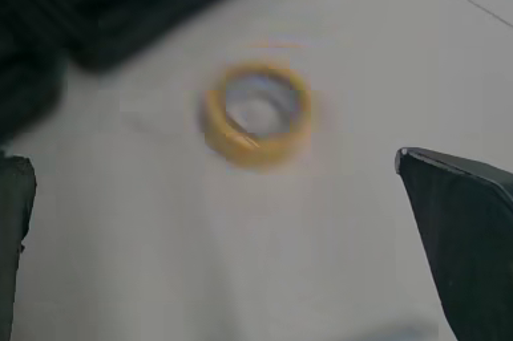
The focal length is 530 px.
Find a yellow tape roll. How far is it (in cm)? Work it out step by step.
Pixel: (258, 108)
Endpoints: (204, 115), (311, 115)
Apparent size = 311 - 204 = 107 px
Actual size ≈ 4.7 cm
Distance from the camera = focal length · actual size / apparent size = 530 · 4.7 / 107 = 23.3 cm
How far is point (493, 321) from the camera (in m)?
0.071
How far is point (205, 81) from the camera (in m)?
0.238
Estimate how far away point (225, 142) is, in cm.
21.8
